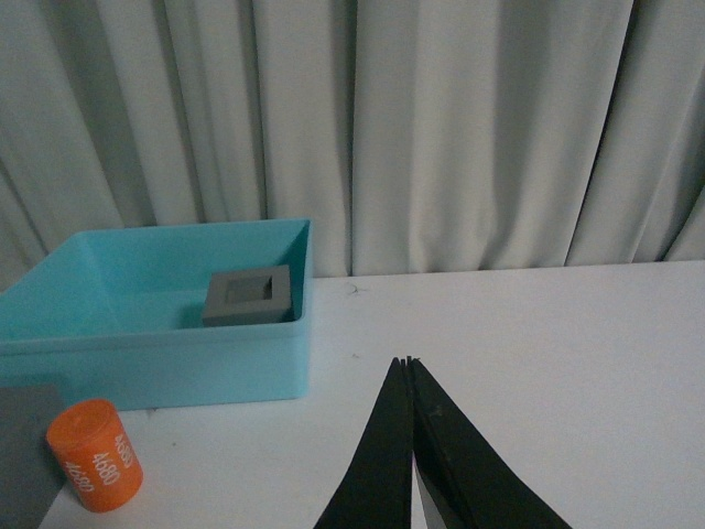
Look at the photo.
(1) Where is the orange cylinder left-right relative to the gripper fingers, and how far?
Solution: The side offset from the fingertips to the orange cylinder works out to 20.3 cm left.
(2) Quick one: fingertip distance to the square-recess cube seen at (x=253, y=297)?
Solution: The square-recess cube seen at (x=253, y=297) sits 39.5 cm from the gripper's fingertips.
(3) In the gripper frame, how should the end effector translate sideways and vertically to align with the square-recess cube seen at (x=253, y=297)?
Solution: To center the square-recess cube seen at (x=253, y=297) on the tool axis, the gripper moves 11.7 cm left and 19.6 cm down.
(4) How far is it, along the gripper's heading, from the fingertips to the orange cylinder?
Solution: To be level with the orange cylinder, the gripper must still advance 13.6 cm.
